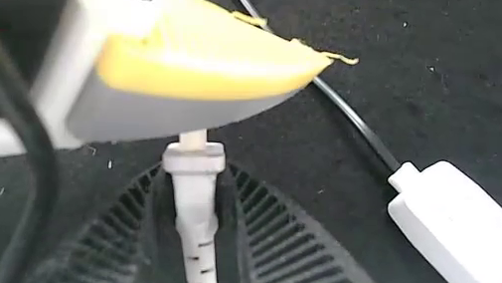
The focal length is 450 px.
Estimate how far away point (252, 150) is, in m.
0.188
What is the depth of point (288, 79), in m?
0.097
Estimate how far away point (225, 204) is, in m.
0.121
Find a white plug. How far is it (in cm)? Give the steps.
Location: (483, 252)
Endpoints: (429, 261), (492, 198)
Size in the image = √((492 - 429)² + (261 - 198)²) = 89 px
Physical size ≈ 3.3 cm
Distance from the camera = focal length × physical size / size in the image = 450 × 3.3 / 89 = 16.7 cm
